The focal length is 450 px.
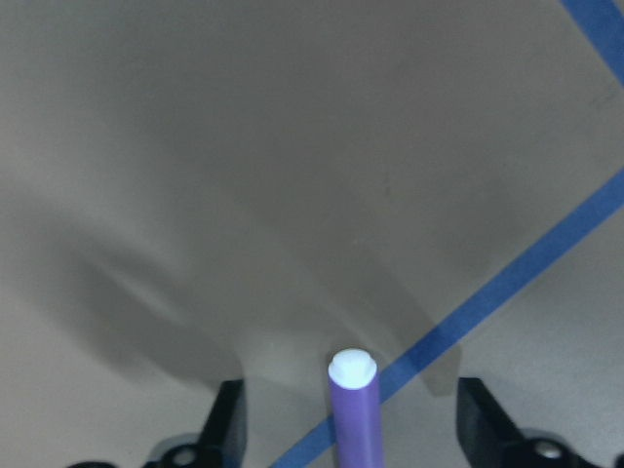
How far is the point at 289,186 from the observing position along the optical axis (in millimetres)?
130

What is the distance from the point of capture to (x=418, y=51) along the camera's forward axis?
0.391ft

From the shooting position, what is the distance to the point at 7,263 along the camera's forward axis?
0.436 ft

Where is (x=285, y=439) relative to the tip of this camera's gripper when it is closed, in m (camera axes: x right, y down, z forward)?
(-0.023, 0.015, 0.000)

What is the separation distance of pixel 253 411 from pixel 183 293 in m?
0.050

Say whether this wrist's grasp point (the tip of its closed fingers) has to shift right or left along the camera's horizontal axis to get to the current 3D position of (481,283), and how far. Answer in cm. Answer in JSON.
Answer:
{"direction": "right", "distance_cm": 4.0}

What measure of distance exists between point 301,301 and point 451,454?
0.280ft

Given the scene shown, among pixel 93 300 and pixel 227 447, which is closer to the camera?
pixel 227 447

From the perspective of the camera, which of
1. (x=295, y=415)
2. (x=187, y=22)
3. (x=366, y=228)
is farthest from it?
(x=295, y=415)

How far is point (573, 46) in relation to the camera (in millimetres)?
121

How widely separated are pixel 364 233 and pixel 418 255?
1.9 centimetres

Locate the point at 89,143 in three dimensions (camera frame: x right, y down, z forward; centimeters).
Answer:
(-6.1, -2.5, 12.3)

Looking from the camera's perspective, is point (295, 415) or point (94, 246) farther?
point (295, 415)

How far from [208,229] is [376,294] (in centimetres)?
5.6

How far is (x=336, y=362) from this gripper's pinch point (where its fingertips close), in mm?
25

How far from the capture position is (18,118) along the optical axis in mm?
120

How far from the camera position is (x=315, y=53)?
0.118 m

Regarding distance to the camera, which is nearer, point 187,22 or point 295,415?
point 187,22

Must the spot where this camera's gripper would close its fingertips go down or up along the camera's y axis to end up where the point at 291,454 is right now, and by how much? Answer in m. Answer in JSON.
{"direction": "down", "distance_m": 0.021}

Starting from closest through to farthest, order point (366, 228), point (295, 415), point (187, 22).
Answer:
point (187, 22), point (366, 228), point (295, 415)

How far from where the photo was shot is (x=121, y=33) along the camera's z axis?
0.114 metres

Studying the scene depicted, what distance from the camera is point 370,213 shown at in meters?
0.134

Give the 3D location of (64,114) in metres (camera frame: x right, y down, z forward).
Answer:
(-0.066, -0.032, 0.120)

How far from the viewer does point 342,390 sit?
0.140 m

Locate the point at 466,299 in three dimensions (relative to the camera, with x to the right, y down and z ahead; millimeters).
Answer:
(49, 21, 145)

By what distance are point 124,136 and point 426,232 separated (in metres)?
0.090

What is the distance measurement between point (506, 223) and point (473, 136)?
1.16 inches
